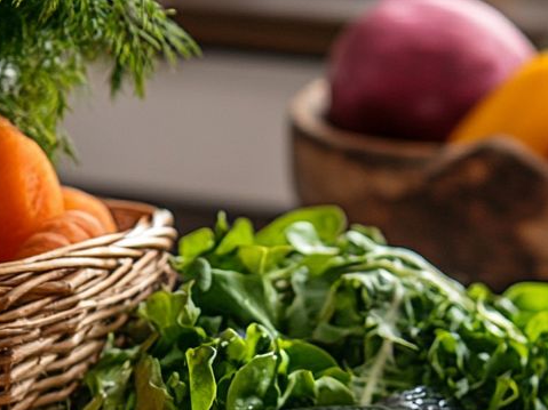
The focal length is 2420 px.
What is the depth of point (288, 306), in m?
0.76
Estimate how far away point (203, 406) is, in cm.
69.2
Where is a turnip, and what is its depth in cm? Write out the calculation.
Pixel: (420, 63)
Edges: (331, 99), (514, 25)
Apparent size = √((514 − 331)² + (99 − 25)²) = 197 px
Real size ≈ 8.6 cm
Distance from the camera = focal length × real size / apparent size = 2420 × 8.6 / 197 = 105.6 cm
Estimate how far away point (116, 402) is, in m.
0.71
